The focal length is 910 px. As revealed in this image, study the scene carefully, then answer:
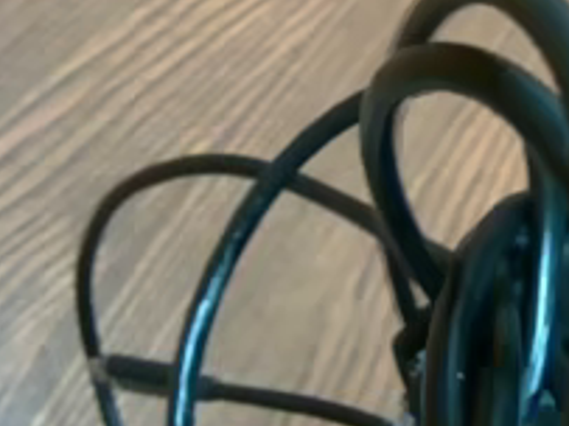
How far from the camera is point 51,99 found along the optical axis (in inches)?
17.52

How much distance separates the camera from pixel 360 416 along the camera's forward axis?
40.2 centimetres

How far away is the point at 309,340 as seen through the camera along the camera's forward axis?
0.420 metres

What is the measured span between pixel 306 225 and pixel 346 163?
4.9 centimetres

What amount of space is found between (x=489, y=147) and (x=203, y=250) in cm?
19.9

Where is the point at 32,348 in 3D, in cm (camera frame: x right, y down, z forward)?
(-9.4, 5.3, 37.6)

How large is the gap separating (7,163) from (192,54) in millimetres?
117

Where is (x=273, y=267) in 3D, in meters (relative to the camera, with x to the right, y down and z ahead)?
(-0.003, 0.026, 0.435)

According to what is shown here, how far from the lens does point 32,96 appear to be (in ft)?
1.451

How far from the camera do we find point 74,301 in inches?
15.46

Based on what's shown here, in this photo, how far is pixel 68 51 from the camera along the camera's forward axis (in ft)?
1.521

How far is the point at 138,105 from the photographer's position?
0.461 meters

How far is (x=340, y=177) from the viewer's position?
0.481 meters

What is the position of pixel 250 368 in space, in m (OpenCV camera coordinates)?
(-0.013, 0.067, 0.402)

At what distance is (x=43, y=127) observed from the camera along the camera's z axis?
43.6cm
